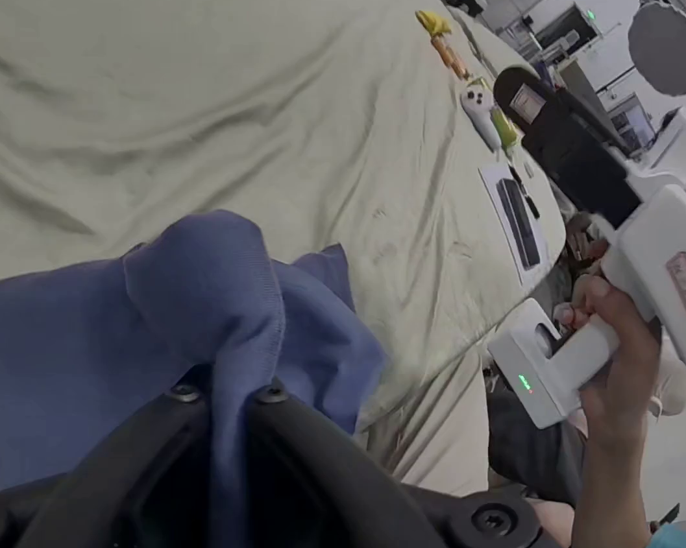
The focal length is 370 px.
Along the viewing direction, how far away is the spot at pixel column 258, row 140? 31.7 cm.
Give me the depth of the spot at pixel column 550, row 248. 75.4 cm.
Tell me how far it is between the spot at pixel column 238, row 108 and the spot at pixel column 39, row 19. 21.3 cm.
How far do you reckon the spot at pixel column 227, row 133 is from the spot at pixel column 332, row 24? 31.0 cm.
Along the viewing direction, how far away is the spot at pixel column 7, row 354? 15.2 cm.
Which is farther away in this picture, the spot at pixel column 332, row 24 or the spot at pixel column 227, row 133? The spot at pixel column 332, row 24.
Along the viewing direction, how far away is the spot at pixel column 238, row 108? 30.8 cm.
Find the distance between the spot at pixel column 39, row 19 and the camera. 18.4 cm.
